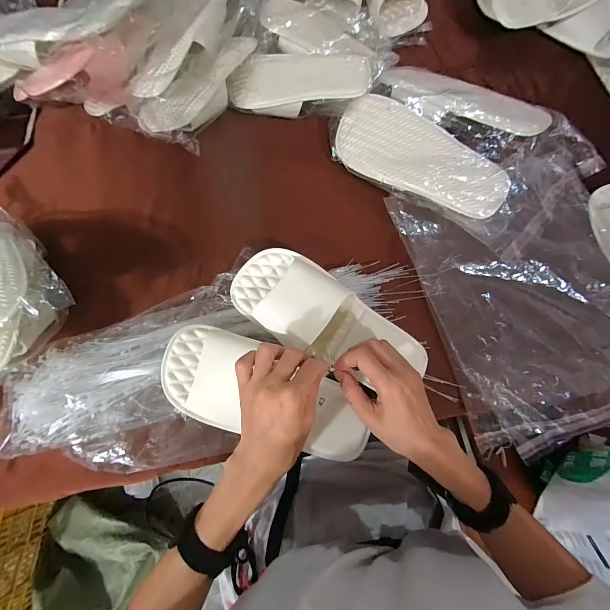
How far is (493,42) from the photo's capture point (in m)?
0.569

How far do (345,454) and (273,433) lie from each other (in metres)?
0.136

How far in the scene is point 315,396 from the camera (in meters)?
0.290

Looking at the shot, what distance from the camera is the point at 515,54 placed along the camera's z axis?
1.841ft

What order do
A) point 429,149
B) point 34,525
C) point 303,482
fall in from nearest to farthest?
point 429,149 → point 303,482 → point 34,525

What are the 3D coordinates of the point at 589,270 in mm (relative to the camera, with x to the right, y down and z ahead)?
(409, -49, 411)

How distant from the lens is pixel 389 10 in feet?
1.876

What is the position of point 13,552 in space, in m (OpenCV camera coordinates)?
(-0.899, 0.764, 0.885)

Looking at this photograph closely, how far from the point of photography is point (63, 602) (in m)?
0.825

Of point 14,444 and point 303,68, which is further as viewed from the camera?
point 303,68

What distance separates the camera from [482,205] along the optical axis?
1.310 feet

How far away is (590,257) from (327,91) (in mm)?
468

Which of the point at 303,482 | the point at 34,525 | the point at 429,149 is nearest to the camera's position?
the point at 429,149

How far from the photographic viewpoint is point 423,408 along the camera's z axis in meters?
0.286

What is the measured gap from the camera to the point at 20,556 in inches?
35.61

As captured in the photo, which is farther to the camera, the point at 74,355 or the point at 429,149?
the point at 429,149

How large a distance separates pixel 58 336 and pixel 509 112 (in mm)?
707

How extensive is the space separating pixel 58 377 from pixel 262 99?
19.72 inches

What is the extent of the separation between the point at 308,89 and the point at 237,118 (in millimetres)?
129

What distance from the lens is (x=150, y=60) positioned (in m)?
0.436

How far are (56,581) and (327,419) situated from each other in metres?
1.121

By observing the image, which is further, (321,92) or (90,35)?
(321,92)

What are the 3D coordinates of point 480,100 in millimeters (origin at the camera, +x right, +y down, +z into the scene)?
(263, -306, 430)
